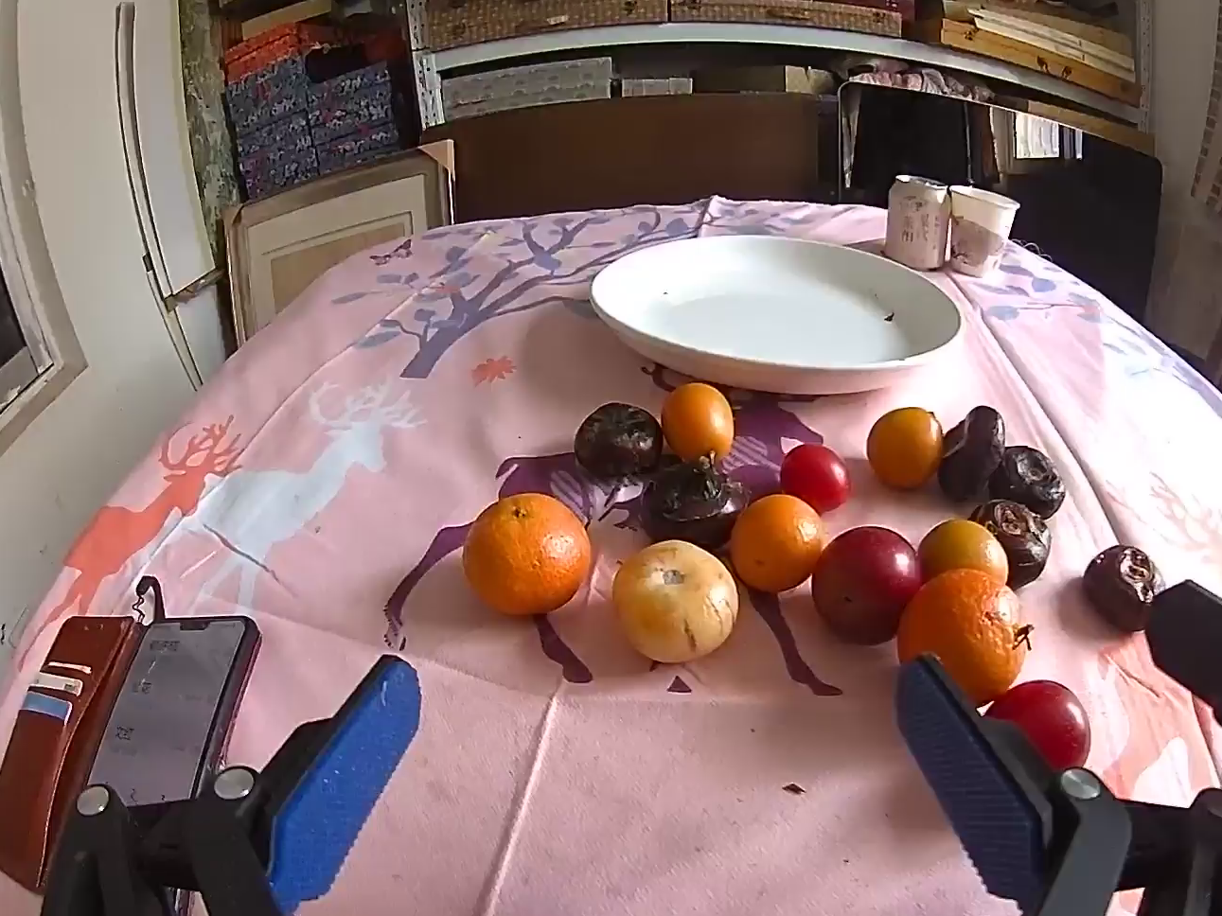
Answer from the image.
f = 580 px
Which way should the wrist shift in the image, left or right, to go from hovering above the pale yellowish fruit at [672, 592] to hovering above the red fruit at [866, 579]? Answer in JSON.
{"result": "right"}
Is the red fruit at [866, 579]'s pixel column index in the image lower than the pale yellowish fruit at [672, 592]'s? Answer in JSON.
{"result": "no"}
